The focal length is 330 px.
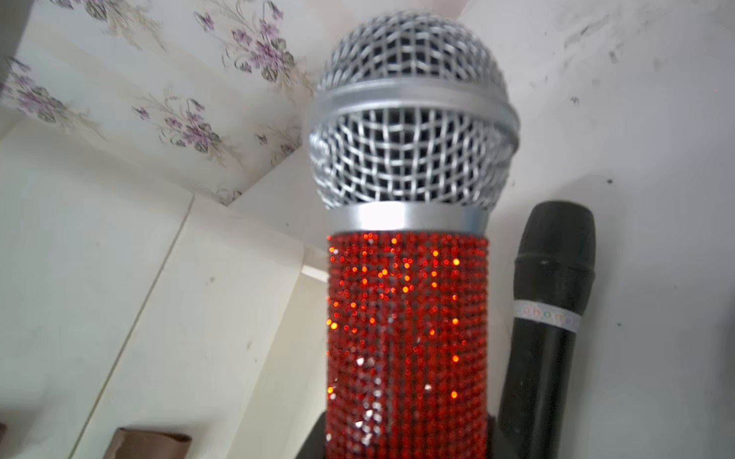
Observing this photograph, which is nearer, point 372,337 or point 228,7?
point 372,337

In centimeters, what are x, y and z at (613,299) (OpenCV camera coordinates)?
(14.6, 3.9, 18.2)

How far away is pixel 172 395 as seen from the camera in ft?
0.71

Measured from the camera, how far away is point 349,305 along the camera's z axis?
69 millimetres

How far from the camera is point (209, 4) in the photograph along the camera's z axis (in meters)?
0.47

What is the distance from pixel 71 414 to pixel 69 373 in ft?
0.07

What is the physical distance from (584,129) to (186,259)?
28.7 centimetres

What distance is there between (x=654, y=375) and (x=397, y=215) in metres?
0.19

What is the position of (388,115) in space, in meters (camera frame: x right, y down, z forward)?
(0.005, -0.021, 0.066)

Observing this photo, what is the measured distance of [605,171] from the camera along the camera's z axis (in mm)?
214

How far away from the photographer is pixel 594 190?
214 millimetres

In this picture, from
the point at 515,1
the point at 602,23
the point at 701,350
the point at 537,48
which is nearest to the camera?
the point at 701,350

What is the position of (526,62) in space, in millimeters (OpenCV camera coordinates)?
(151, -147, 305)

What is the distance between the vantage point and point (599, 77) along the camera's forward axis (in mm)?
245

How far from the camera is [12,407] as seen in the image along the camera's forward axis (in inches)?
6.97

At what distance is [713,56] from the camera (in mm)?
194

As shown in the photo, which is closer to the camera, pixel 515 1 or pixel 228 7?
pixel 515 1

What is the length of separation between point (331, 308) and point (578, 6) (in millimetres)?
356

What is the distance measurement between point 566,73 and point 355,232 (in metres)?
0.29

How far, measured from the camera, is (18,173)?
0.572 ft

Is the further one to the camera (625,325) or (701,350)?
(625,325)

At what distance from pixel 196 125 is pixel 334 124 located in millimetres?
645

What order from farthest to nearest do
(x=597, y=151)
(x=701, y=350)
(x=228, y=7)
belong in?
(x=228, y=7) → (x=597, y=151) → (x=701, y=350)
